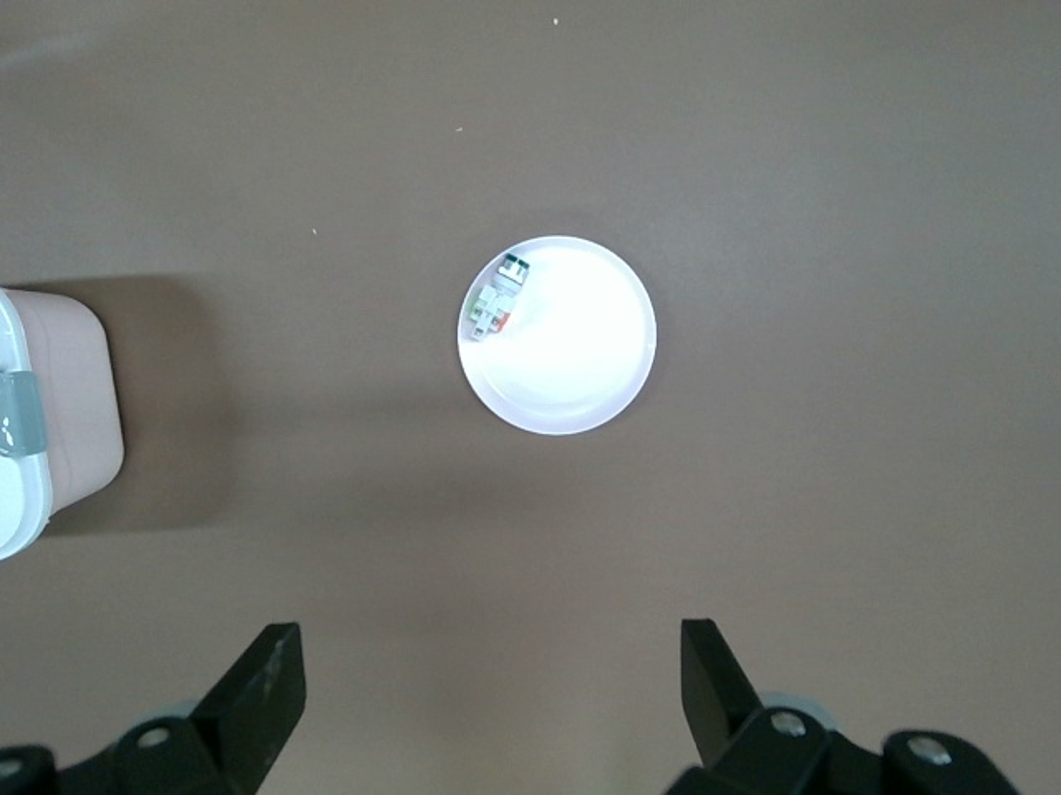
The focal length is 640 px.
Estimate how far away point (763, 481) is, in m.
0.625
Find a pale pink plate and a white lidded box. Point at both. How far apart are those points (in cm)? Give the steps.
Pale pink plate: pixel (579, 356), depth ≈ 61.4 cm
White lidded box: pixel (58, 416), depth ≈ 53.8 cm
Difference across the image ≈ 44.9 cm
Depth difference = 61.4 - 53.8 = 7.6 cm
Straight-line distance = sqrt(difference across the image^2 + depth difference^2) = sqrt(44.9^2 + 7.6^2) = 45.5 cm
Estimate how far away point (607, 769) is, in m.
0.673
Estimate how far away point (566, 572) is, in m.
0.647
